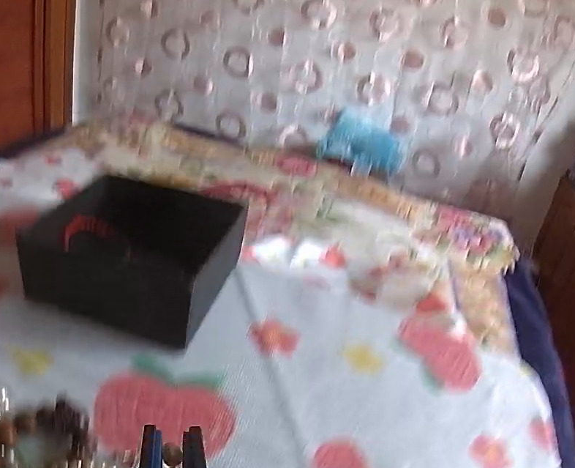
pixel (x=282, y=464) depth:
217 mm
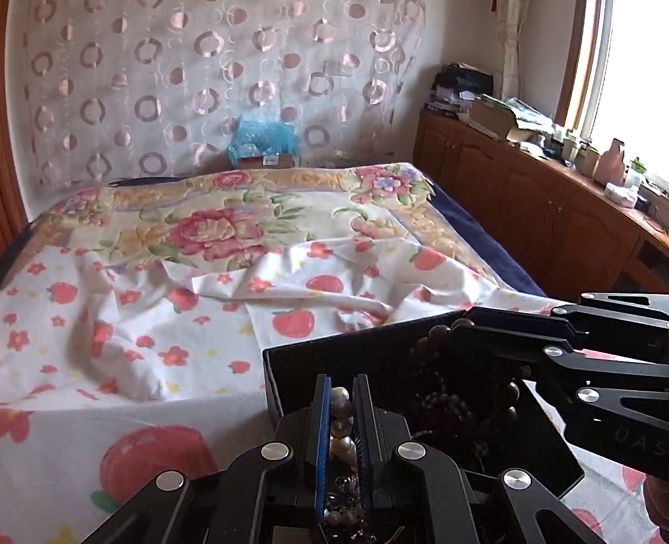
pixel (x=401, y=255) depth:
771 mm
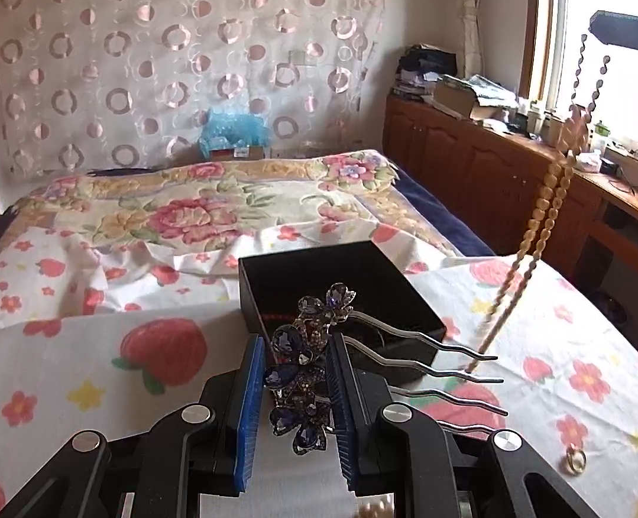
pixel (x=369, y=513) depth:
176 mm
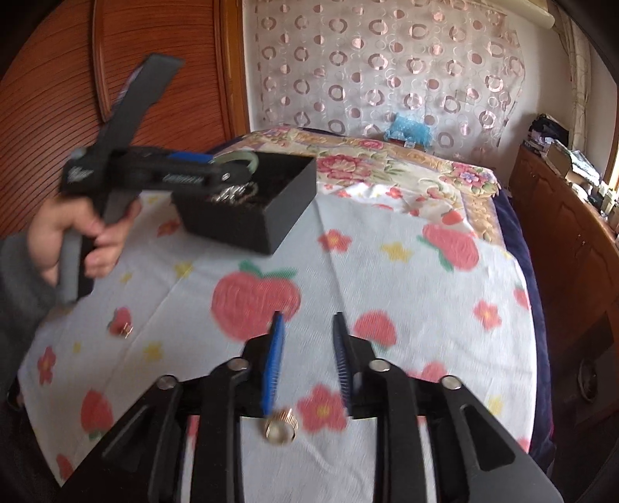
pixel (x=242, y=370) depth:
73 mm
